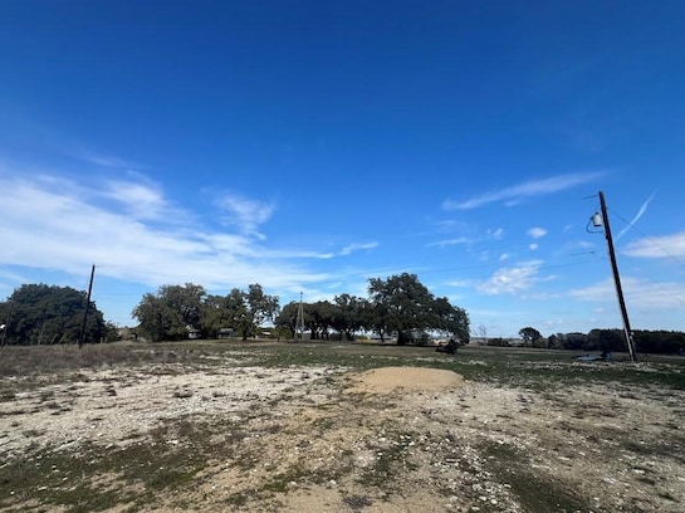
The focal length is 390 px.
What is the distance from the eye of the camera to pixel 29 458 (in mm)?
8343

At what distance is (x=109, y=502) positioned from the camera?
20.3ft

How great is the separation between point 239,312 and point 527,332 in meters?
52.0

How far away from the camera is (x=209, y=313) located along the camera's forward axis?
248 ft

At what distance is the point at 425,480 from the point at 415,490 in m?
0.46

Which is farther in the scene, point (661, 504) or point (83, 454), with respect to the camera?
point (83, 454)

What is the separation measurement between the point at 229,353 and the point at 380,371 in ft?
79.5

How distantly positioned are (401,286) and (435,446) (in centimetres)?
4996

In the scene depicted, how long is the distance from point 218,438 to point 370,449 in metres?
3.73

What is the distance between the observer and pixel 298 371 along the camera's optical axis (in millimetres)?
22494

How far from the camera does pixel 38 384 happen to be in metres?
18.0

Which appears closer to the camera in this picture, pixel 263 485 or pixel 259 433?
pixel 263 485

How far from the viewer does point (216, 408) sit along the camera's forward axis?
12.6 meters

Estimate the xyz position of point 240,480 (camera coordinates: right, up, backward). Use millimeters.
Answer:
(-1780, -3939, -6825)

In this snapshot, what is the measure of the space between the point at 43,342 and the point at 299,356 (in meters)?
58.6

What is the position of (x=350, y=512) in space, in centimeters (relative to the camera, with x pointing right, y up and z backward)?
(11, -372, -568)

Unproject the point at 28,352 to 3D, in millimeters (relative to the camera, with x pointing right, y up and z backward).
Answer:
(-27365, -8478, -33774)

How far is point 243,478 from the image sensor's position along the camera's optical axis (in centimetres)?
693

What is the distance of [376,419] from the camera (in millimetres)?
10753

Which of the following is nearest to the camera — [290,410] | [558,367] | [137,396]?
[290,410]

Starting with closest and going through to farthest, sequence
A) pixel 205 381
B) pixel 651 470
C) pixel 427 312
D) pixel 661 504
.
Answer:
1. pixel 661 504
2. pixel 651 470
3. pixel 205 381
4. pixel 427 312

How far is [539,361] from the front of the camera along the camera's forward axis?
94.2 feet

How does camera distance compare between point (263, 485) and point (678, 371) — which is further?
point (678, 371)
